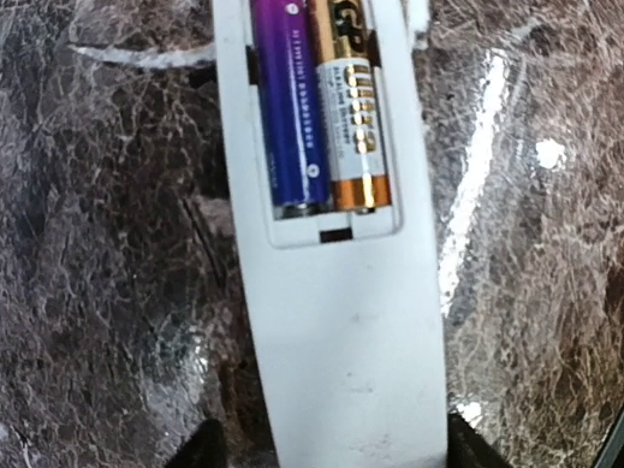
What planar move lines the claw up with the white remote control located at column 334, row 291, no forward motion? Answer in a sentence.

To point right at the white remote control, I need to shift 0.0 in to the left and 1.8 in up.

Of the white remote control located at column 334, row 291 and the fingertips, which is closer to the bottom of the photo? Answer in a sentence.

The fingertips are closer to the bottom edge than the white remote control located at column 334, row 291.

